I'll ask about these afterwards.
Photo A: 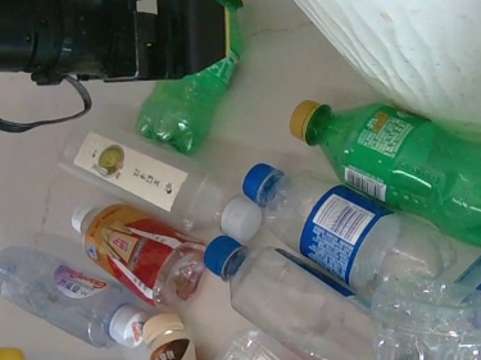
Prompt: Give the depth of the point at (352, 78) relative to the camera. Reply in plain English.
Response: The point at (352, 78) sits about 40.6 cm away.

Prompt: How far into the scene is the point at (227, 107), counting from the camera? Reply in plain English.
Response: 45.9 cm or so.

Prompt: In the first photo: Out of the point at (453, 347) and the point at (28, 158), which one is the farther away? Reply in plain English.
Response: The point at (28, 158) is farther.

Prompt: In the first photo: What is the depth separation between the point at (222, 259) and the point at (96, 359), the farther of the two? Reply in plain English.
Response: That's about 8.0 cm.

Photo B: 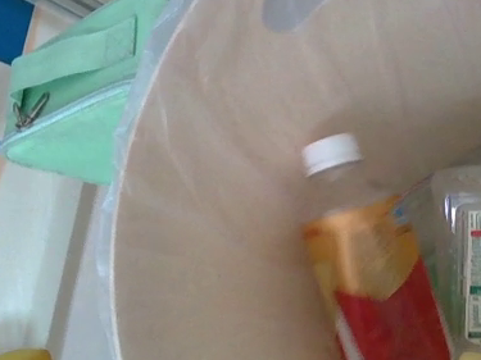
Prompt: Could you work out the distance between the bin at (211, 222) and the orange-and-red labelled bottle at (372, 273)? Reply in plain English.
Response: Just about 8.5 cm.

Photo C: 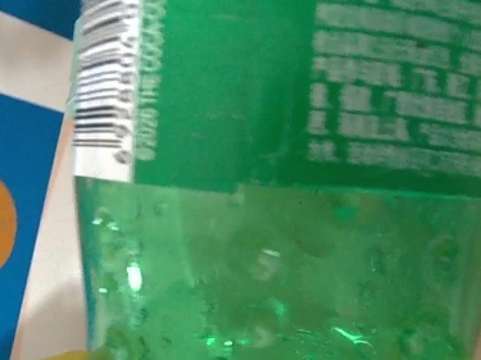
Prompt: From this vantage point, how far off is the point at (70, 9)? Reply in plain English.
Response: The depth is 75.8 cm.

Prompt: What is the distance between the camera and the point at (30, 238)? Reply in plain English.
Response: 73.6 cm from the camera.

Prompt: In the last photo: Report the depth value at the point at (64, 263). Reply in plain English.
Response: Estimated at 77.3 cm.

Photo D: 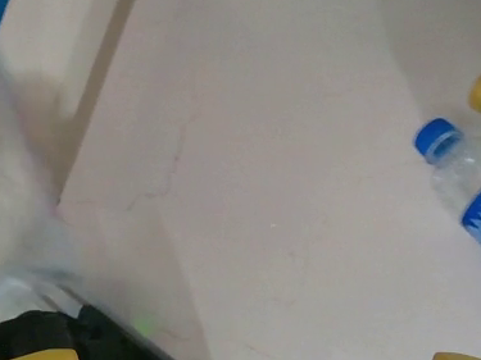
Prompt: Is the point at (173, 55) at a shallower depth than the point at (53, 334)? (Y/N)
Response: N

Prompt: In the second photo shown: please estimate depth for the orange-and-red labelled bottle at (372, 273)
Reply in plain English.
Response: 25.3 cm, roughly.

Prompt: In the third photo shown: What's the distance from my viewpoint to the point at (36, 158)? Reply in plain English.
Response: Somewhere near 73.6 cm.

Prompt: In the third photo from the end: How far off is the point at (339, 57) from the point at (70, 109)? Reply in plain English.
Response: Close to 24.1 cm.

